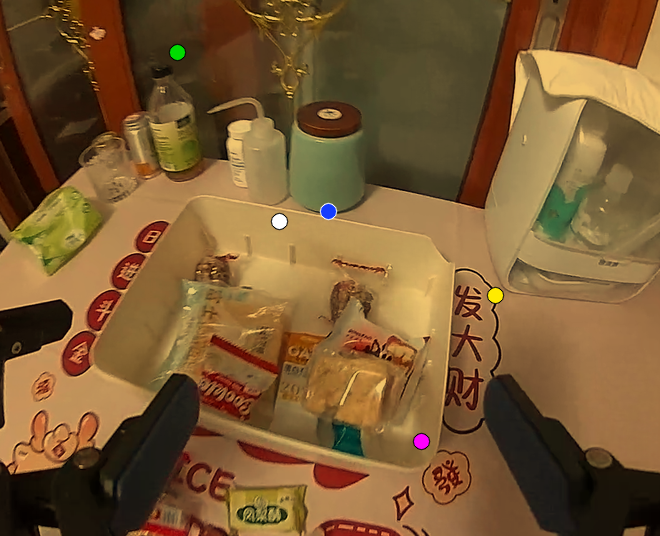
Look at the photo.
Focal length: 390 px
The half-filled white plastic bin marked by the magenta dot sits 293 millimetres from the camera.
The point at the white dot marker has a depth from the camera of 441 millimetres.
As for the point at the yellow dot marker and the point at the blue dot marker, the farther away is the point at the blue dot marker.
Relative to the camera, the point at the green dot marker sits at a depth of 529 millimetres.
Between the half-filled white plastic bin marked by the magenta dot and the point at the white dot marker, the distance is 284 millimetres.
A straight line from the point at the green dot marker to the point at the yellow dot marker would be 620 millimetres long.
